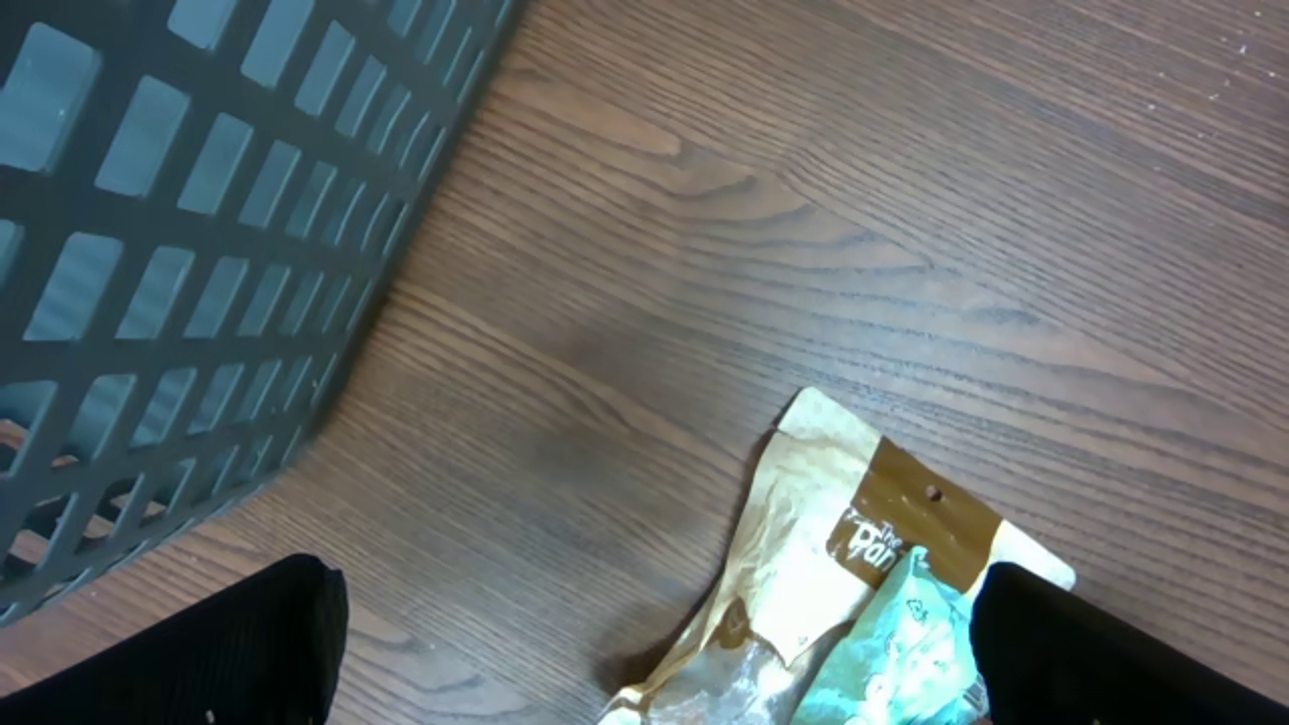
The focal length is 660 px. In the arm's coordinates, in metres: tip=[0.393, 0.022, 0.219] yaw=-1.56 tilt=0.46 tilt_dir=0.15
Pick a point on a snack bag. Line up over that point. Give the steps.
Snack bag: at (848, 504)
Where the gripper would land: (676, 434)
Error right in the picture ≈ 0.083 m
Error up in the picture ≈ -0.031 m
Picture right, in the arm's axes = (cos(yaw), sin(yaw)) = (cos(-1.56), sin(-1.56)) = (0.011, -1.000)
Picture up, in the arm's axes = (-sin(yaw), cos(yaw)) = (1.000, 0.011)
Move = error right × picture right + error up × picture up = 0.083 × (0.011, -1.000) + (-0.031) × (1.000, 0.011) = (-0.030, -0.083) m
Target = tip + move = (0.393, 0.022) + (-0.030, -0.083) = (0.363, -0.061) m
Distance to move = √((-0.030)² + (-0.083)²) = 0.088 m
Lined up already (within 0.02 m)? 0.088 ≥ 0.02, so no
